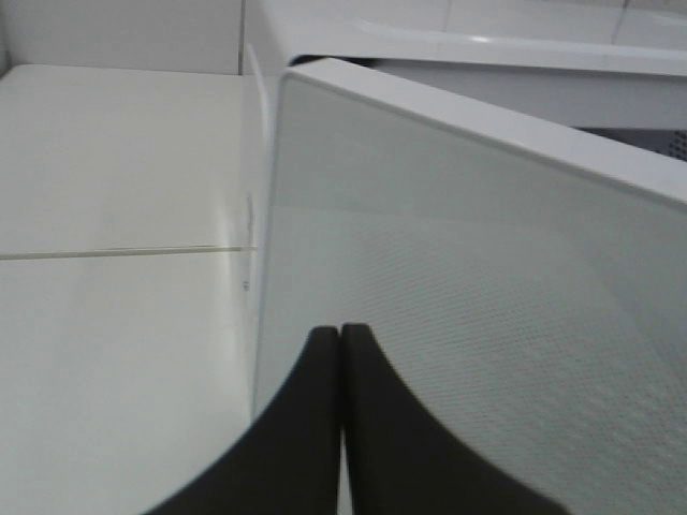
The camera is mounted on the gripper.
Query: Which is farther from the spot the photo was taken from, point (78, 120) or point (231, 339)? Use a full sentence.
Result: From the camera's viewpoint, the farther of point (78, 120) and point (231, 339) is point (78, 120).
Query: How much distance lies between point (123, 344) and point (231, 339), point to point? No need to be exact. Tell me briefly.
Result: Straight-line distance, point (123, 344) to point (231, 339): 76 mm.
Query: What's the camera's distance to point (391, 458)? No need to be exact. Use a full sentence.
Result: Point (391, 458) has a depth from the camera of 69 mm.
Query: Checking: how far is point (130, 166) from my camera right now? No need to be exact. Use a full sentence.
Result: The distance from the camera to point (130, 166) is 603 mm.
